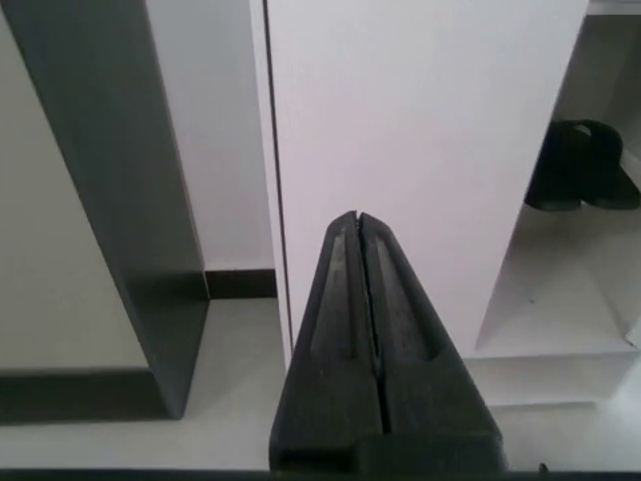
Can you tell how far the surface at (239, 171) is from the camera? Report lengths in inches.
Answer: Roughly 26.6 inches.
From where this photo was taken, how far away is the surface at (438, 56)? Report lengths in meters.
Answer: Roughly 0.339 meters.
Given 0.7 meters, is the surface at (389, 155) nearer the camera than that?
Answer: Yes.
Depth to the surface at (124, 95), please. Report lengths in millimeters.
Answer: Roughly 477 millimeters.
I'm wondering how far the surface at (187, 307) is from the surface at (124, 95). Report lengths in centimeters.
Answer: Roughly 33.2 centimeters.
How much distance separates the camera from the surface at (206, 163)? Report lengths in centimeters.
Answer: Roughly 66.7 centimeters.
